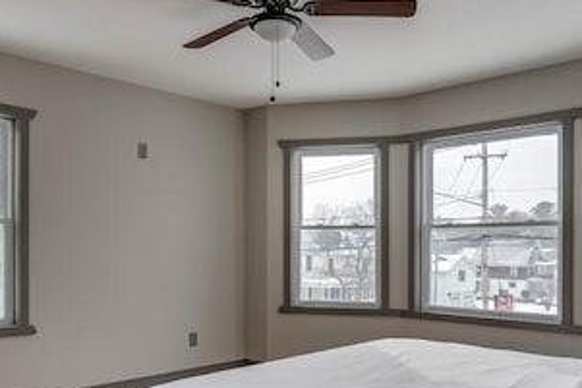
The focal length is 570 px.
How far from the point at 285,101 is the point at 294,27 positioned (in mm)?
2506

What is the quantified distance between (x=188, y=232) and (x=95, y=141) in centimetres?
114

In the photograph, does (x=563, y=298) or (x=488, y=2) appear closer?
(x=488, y=2)

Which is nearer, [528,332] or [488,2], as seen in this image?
[488,2]

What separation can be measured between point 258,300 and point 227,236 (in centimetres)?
68

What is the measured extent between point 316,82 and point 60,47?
1.92 metres

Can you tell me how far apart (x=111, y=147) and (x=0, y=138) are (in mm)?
821

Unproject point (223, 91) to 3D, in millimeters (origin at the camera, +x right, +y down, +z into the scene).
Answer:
(-588, -860, 5012)

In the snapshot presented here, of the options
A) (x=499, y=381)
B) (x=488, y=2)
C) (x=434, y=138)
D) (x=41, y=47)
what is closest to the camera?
(x=499, y=381)

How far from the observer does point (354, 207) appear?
17.3ft

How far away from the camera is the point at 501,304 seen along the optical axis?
14.8ft

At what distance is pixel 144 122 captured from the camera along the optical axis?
15.9 feet

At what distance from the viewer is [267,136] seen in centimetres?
538

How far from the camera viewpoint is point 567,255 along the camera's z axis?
4153 mm

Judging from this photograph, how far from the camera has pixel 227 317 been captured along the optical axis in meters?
5.32

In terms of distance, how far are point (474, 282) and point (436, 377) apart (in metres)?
2.39

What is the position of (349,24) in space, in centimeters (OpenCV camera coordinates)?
(34, -100, 354)

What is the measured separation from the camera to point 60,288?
4183mm

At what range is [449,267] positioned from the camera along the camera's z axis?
15.9ft

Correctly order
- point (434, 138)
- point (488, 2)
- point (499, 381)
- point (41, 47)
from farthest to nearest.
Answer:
1. point (434, 138)
2. point (41, 47)
3. point (488, 2)
4. point (499, 381)

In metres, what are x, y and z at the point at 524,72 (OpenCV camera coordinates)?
(1.77, -0.90, 4.50)

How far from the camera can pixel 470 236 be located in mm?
4771
